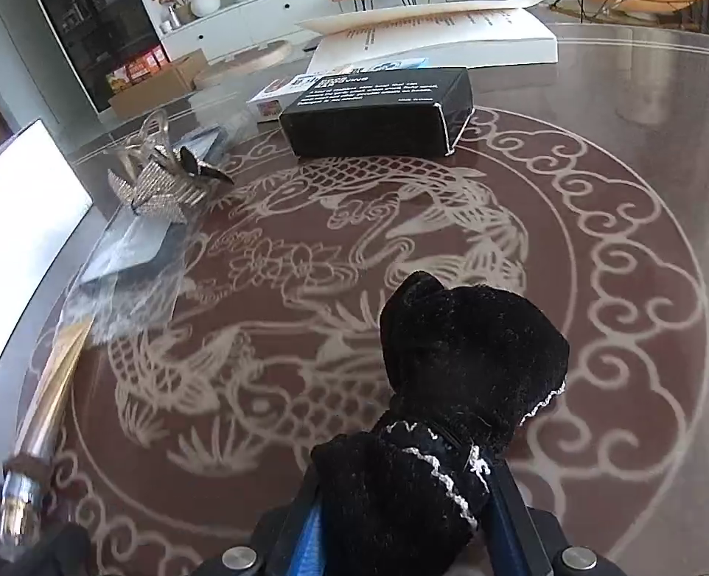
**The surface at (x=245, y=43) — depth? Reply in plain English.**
The estimated depth of the surface at (x=245, y=43) from the camera is 257.3 cm.

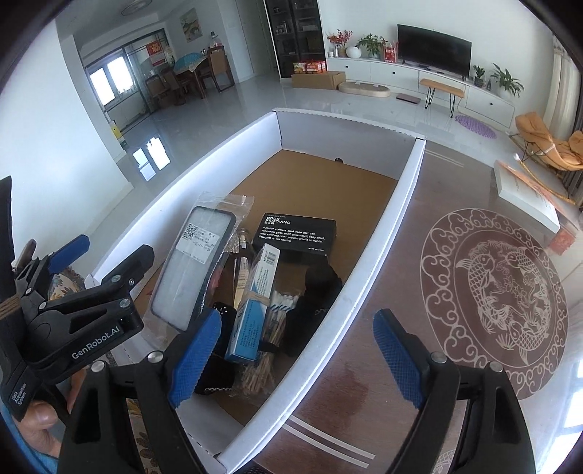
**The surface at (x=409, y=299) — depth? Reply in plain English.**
The estimated depth of the surface at (x=409, y=299) from the camera is 25.1 cm.

